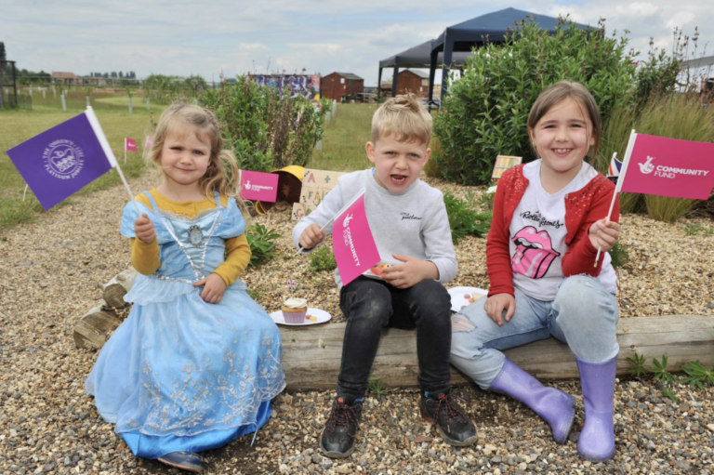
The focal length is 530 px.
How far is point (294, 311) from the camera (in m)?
2.580
